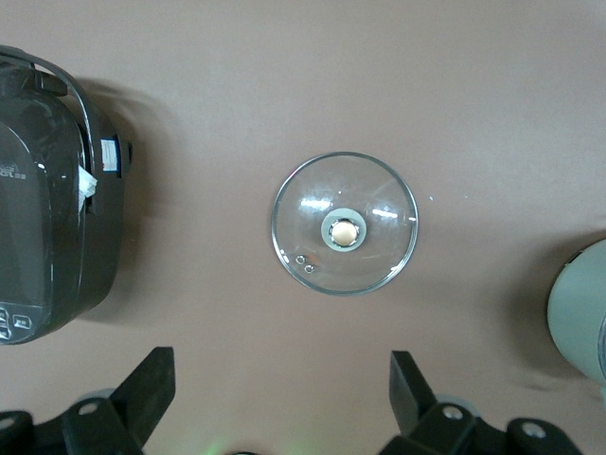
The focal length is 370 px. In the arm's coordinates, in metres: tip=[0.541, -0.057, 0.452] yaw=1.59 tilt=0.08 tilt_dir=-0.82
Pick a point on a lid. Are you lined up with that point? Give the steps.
Lid: pixel (344, 217)
Going straight down, the gripper lands at: (316, 229)
Error right in the image ≈ 0.044 m
Error up in the image ≈ 0.024 m
Image right, in the arm's axes = (cos(yaw), sin(yaw)) = (cos(1.59), sin(1.59)) = (-0.019, 1.000)
Image up, in the arm's axes = (-sin(yaw), cos(yaw)) = (-1.000, -0.019)
Move = error right × image right + error up × image up = 0.044 × (-0.019, 1.000) + 0.024 × (-1.000, -0.019) = (-0.025, 0.044) m
Target = tip + move = (0.541, -0.057) + (-0.025, 0.044) = (0.516, -0.013) m
Distance to move = √((-0.025)² + 0.044²) = 0.051 m
Lined up (within 0.02 m)? 0.051 ≥ 0.02, so no
